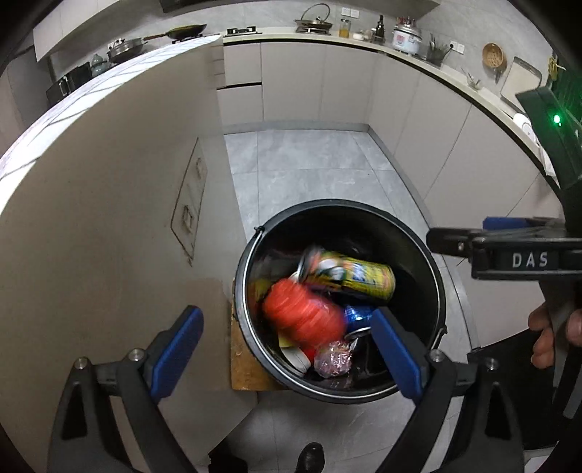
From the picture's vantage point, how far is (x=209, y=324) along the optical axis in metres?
0.31

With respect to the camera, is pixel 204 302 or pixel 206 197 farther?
pixel 206 197

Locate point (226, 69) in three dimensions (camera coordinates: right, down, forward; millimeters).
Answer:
(-379, -1186, 1096)

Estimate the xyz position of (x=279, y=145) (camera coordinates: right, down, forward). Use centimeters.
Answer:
(-3.3, -73.6, 147.9)

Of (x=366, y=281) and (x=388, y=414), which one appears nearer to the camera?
(x=366, y=281)

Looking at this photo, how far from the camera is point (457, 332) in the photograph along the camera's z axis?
0.79 metres

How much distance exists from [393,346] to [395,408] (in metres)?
0.94

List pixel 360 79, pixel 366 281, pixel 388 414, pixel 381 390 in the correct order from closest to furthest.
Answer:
pixel 381 390, pixel 366 281, pixel 388 414, pixel 360 79

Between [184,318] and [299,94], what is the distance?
168.6 cm

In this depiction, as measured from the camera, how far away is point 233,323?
45.4 cm

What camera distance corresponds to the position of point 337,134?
158.3 centimetres

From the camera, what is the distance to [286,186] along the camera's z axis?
125.9cm

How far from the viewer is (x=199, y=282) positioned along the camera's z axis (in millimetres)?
284

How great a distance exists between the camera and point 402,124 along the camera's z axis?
110.9cm

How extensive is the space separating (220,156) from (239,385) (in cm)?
49.7

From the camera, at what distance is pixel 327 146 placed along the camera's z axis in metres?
1.48

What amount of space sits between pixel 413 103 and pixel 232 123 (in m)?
1.28

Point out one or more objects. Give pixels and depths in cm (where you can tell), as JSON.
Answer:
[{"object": "island", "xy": [109, 218]}, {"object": "blue can", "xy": [358, 316], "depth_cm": 31.1}, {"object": "grey tiled floor", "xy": [310, 171], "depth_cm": 133.0}, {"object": "wooden board", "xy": [246, 363], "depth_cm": 40.5}, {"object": "orange cup", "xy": [303, 318], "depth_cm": 28.5}, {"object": "long counter", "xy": [430, 68]}]
